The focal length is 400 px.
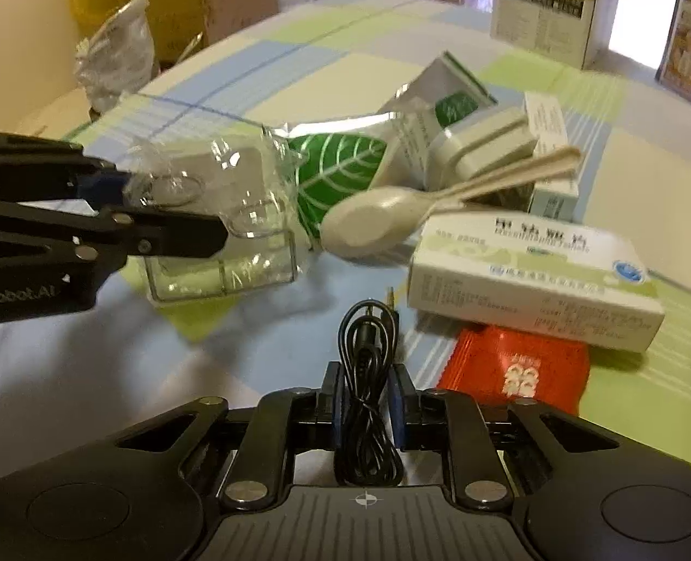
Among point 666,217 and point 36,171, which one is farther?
point 666,217

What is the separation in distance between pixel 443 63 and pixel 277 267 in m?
0.215

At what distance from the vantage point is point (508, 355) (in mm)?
157

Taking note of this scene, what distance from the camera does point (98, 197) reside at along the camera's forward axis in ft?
0.553

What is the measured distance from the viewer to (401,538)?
0.156ft

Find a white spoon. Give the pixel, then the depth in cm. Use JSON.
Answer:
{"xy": [367, 226], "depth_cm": 20.6}

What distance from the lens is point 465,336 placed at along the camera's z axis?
17.6 centimetres

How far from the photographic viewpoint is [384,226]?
0.203m

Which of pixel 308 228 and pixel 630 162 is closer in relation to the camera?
pixel 308 228

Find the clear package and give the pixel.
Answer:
(236, 237)

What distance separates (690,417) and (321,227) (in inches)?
8.82

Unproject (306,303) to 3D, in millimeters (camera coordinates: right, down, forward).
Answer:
(-20, 12, 208)

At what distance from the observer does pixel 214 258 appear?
0.568ft

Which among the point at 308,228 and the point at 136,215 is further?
the point at 308,228

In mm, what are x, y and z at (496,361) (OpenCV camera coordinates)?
(61, 33, 157)

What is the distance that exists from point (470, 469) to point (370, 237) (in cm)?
15.5

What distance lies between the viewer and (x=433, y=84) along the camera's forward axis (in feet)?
0.858

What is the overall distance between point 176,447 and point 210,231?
101mm

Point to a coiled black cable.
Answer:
(367, 330)

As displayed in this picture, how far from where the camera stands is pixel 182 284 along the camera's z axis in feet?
0.578
